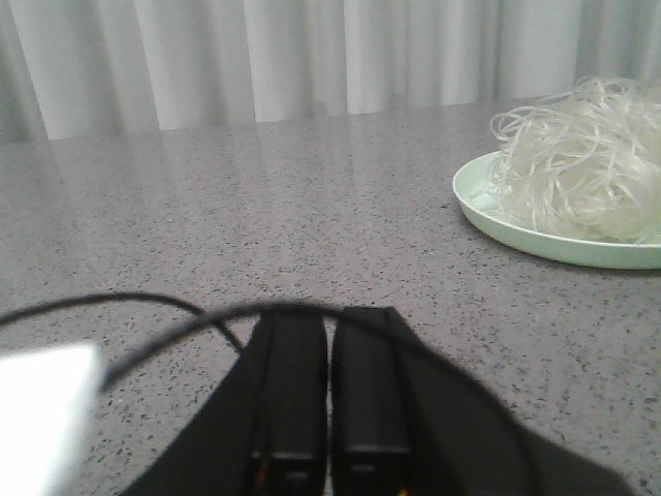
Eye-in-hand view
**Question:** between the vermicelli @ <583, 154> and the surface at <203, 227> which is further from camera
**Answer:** surface at <203, 227>

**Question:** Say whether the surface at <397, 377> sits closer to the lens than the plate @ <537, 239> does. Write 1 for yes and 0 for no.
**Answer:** 1

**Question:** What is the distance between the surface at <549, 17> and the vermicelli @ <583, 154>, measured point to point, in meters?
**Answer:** 0.454

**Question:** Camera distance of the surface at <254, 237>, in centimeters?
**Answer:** 35.8

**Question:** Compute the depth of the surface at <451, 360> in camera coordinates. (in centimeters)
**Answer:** 22.3

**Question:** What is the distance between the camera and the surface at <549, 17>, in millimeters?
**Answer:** 651

